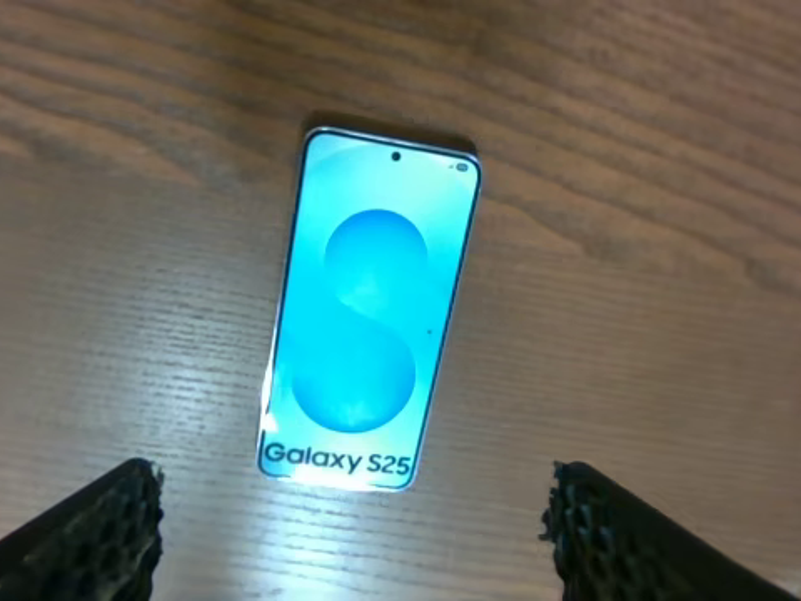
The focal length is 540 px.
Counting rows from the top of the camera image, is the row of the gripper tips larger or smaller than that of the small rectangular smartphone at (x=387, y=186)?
larger

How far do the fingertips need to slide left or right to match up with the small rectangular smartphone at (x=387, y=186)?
1.4 centimeters to the right

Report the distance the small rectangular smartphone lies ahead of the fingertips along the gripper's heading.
about 13.3 centimeters

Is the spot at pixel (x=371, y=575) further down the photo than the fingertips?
yes

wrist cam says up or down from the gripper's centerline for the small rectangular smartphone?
up

